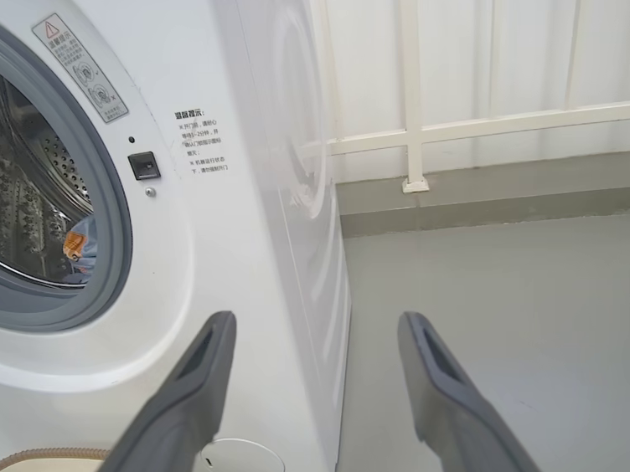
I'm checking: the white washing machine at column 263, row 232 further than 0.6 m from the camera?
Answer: no
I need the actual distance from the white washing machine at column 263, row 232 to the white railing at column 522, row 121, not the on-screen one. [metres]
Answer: 0.956
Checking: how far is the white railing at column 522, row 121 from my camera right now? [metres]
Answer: 1.049
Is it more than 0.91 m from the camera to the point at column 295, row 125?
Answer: no
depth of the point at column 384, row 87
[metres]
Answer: 1.057
